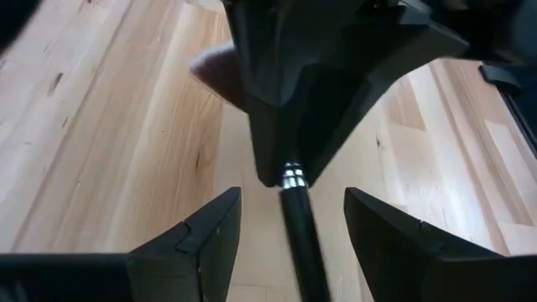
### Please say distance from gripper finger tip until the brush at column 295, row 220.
1.4cm.

